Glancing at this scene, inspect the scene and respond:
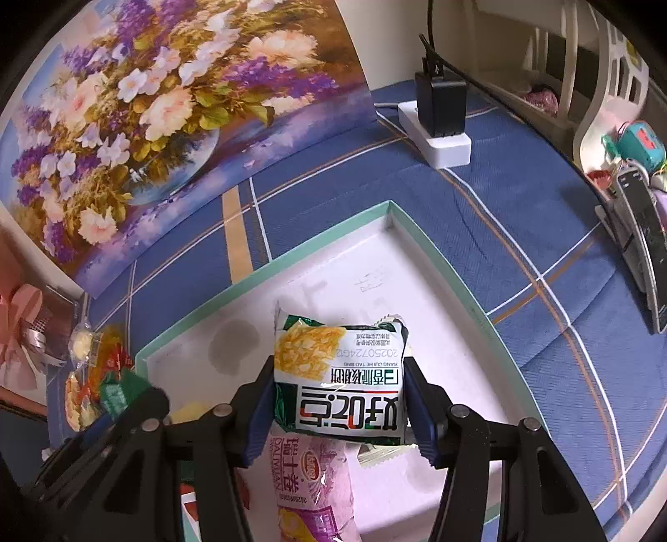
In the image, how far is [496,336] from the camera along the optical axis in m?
0.13

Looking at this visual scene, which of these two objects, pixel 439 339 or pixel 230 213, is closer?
pixel 439 339

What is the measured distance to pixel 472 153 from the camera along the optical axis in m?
0.23

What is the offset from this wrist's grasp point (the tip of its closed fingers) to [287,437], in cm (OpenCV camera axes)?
(-3.2, 5.2, 0.9)

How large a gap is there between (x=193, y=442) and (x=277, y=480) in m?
0.09

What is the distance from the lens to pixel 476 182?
0.21 meters

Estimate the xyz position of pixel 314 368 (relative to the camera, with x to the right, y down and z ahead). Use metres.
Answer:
(-0.009, 0.031, 0.102)

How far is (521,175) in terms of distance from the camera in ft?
0.67

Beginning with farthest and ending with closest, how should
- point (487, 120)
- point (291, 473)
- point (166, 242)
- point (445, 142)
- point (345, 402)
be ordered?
point (166, 242) → point (487, 120) → point (445, 142) → point (291, 473) → point (345, 402)

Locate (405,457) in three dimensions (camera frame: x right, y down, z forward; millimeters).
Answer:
(45, 109, 141)

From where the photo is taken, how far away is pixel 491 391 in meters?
0.14

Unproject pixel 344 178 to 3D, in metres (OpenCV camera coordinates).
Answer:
(0.008, -0.124, 0.257)

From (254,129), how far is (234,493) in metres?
0.34

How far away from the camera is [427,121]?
0.21m

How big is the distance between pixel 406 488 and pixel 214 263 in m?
0.28

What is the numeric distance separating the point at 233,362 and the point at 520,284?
0.803 ft

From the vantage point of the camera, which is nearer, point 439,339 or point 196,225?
point 439,339

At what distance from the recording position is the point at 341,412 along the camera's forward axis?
0.09m

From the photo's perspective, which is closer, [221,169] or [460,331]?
[460,331]

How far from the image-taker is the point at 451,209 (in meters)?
0.21

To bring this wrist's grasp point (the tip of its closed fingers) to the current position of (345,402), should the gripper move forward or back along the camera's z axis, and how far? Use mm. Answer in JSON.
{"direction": "back", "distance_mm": 34}

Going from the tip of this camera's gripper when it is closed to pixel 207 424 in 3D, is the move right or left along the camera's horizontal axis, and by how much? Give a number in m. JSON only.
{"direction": "left", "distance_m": 0.043}

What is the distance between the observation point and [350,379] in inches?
3.91

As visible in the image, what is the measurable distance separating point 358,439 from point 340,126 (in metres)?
0.34

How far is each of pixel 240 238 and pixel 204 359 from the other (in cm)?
13.3

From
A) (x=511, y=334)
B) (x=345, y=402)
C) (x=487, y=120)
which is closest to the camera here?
(x=345, y=402)

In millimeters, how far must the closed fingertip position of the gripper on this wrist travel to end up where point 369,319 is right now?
64
